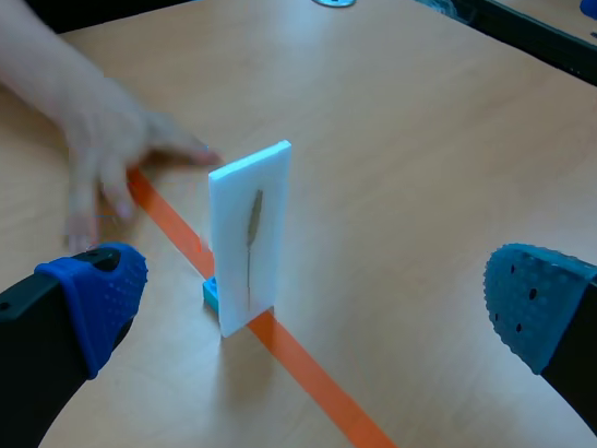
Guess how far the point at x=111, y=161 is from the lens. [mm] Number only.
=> 353
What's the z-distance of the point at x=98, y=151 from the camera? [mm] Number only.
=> 354
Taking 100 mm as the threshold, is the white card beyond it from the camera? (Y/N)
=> Y
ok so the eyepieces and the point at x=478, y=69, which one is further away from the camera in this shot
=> eyepieces not visible
